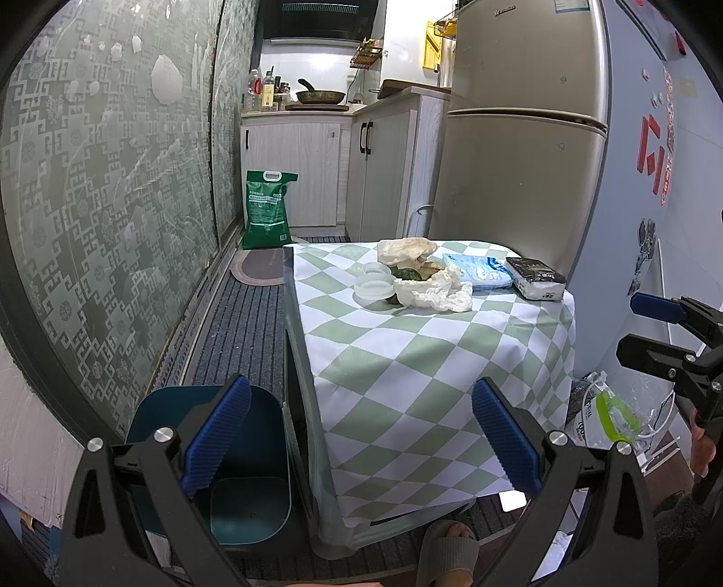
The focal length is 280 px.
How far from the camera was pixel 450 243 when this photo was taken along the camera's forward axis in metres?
0.372

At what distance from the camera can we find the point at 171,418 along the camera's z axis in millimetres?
323

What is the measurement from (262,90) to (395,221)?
1.142 metres

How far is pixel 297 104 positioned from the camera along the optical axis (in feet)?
3.756

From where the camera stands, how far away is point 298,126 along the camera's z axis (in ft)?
3.963

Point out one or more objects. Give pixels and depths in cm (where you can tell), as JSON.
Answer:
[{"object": "crumpled white tissue", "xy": [434, 291], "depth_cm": 23.8}, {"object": "checked tablecloth", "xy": [407, 361], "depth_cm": 17.7}, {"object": "fridge", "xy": [520, 157], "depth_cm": 32.0}, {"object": "dark green round scrap", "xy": [407, 273]}, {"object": "green sack", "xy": [268, 209], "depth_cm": 132.5}, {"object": "teal bin", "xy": [221, 476]}]

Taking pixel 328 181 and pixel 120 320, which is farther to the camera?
pixel 328 181

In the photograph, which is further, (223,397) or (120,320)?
(120,320)

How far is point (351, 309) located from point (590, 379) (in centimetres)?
64.8

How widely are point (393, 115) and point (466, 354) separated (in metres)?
0.733

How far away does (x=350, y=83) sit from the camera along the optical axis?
146.6 centimetres

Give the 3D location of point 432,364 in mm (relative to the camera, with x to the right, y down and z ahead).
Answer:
(50, 44, 181)

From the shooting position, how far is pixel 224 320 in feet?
2.909

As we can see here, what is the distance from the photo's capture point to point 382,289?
262 millimetres

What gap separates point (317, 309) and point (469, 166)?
437 mm

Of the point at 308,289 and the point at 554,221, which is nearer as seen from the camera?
the point at 308,289

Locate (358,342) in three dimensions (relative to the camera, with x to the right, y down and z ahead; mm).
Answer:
(0, 28, 184)

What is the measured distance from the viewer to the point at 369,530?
0.281 m
